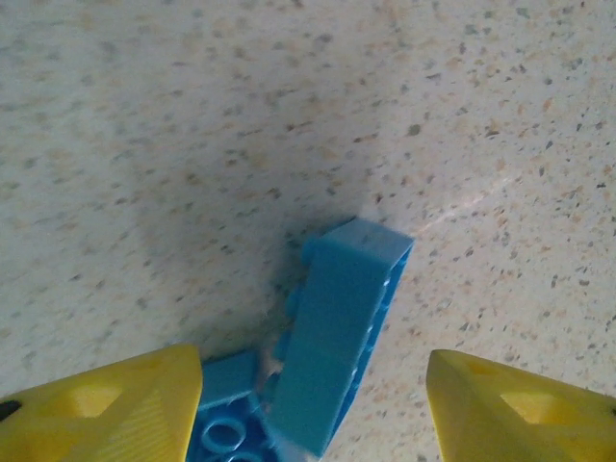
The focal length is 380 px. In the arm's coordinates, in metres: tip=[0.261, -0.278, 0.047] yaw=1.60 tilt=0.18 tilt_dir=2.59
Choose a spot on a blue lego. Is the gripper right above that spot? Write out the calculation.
Blue lego: pixel (339, 308)
Going straight down, the gripper lands at: (310, 353)
Error right in the picture ≈ 0.007 m
Error up in the picture ≈ 0.014 m
Picture right, in the arm's axes = (cos(yaw), sin(yaw)) = (cos(1.60), sin(1.60)) = (-0.029, 1.000)
Picture up, in the arm's axes = (-sin(yaw), cos(yaw)) = (-1.000, -0.029)
Move = error right × picture right + error up × picture up = 0.007 × (-0.029, 1.000) + 0.014 × (-1.000, -0.029) = (-0.014, 0.007) m
Goal = tip + move = (0.261, -0.278) + (-0.014, 0.007) = (0.247, -0.271) m
Distance to move = √((-0.014)² + 0.007²) = 0.016 m
Lined up (within 0.02 m)? 0.016 < 0.02, so yes
